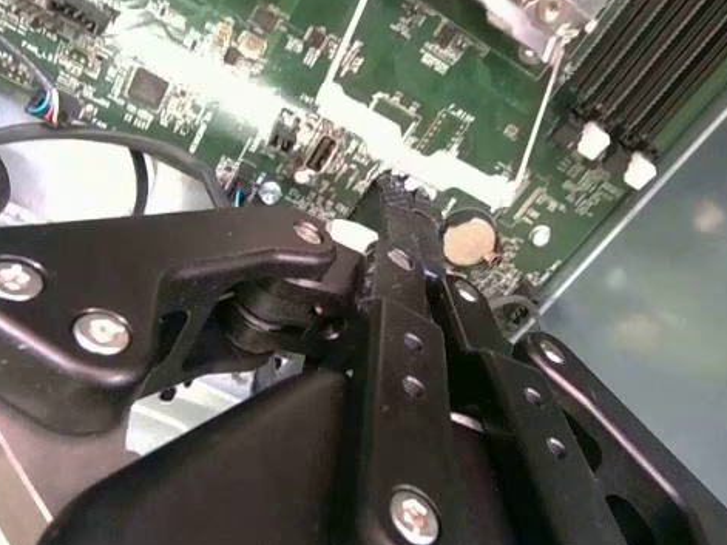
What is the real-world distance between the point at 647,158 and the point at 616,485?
131 millimetres

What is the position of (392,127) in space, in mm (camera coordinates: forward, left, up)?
(206, -10, 49)

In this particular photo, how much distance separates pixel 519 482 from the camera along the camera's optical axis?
81mm

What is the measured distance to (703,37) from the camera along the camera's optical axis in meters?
0.190

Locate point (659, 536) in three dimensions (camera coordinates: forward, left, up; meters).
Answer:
(0.096, -0.046, -0.041)

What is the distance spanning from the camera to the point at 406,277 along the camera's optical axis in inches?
4.81

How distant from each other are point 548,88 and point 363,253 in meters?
0.108

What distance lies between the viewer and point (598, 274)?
0.729 ft

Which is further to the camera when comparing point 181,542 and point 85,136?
point 85,136

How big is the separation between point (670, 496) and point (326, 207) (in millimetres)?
151

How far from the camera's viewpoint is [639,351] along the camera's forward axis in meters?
0.191

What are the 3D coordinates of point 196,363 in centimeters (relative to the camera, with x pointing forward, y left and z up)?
(10.2, 2.8, -1.5)

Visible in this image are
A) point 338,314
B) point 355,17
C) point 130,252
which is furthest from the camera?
point 355,17

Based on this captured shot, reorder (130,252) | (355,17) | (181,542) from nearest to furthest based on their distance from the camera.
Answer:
(181,542)
(130,252)
(355,17)

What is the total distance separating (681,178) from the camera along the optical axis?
20.5 centimetres

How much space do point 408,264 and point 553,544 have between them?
6.7 cm

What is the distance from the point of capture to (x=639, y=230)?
0.695 ft

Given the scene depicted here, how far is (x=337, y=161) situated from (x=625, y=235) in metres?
0.105

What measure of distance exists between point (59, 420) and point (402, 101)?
0.160 metres

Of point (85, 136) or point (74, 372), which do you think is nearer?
point (74, 372)

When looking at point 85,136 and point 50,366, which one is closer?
point 50,366

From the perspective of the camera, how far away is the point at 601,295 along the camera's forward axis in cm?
21.6

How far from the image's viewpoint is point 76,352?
64 millimetres
